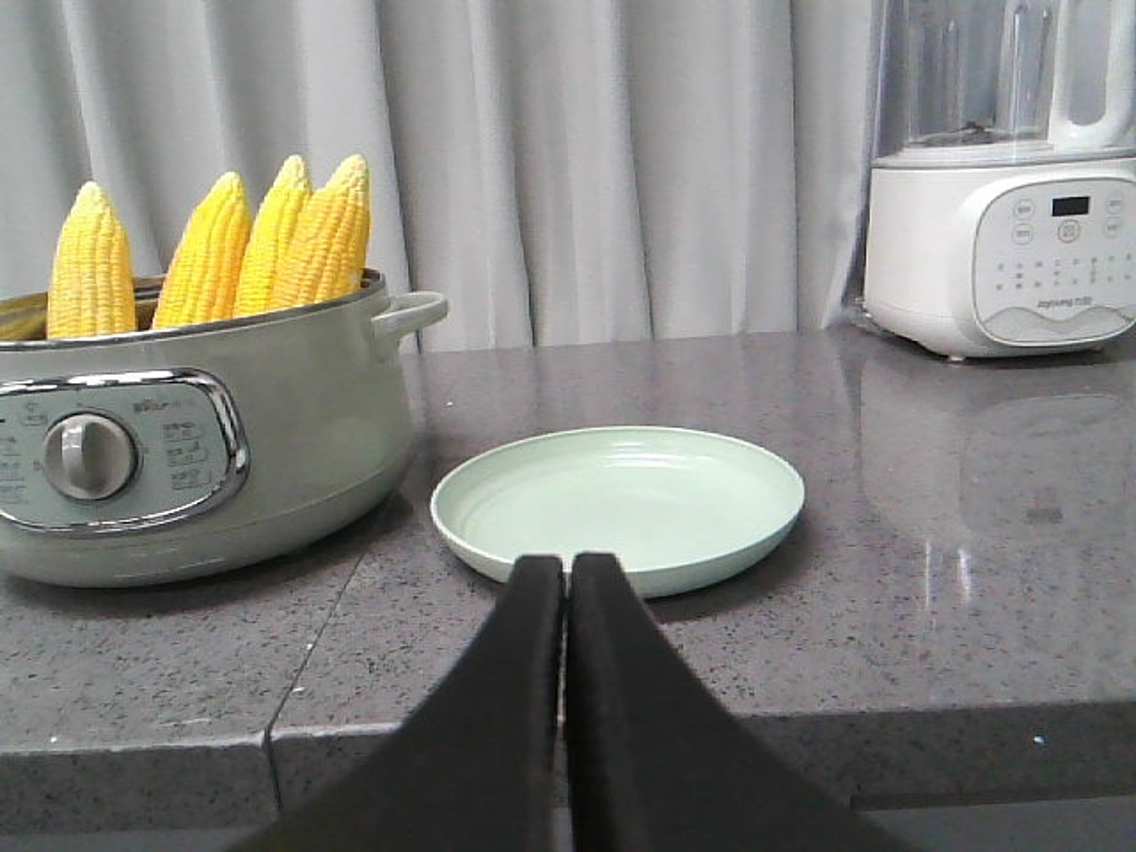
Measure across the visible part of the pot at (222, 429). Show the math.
True size ≈ 12.1 cm
Edges: (202, 325), (249, 563)
Size in pixels = √((249 - 202)² + (563 - 325)²) = 243 px
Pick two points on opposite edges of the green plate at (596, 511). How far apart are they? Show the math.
True size ≈ 18.7 cm
Edges: (432, 511), (797, 511)
Size in pixels = 797 - 432 = 365 px
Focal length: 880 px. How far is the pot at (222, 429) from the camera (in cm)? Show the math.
Depth = focal length × true size / size in pixels = 880 × 12.1 / 243 = 43.8 cm
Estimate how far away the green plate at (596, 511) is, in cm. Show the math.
Depth = focal length × true size / size in pixels = 880 × 18.7 / 365 = 45.1 cm
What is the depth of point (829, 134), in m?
0.89
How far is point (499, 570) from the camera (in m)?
0.40
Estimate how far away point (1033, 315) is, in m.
0.72
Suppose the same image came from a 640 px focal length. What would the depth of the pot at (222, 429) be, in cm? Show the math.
Depth = focal length × true size / size in pixels = 640 × 12.1 / 243 = 31.9 cm
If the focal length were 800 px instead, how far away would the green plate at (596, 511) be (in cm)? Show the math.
Depth = focal length × true size / size in pixels = 800 × 18.7 / 365 = 41.0 cm
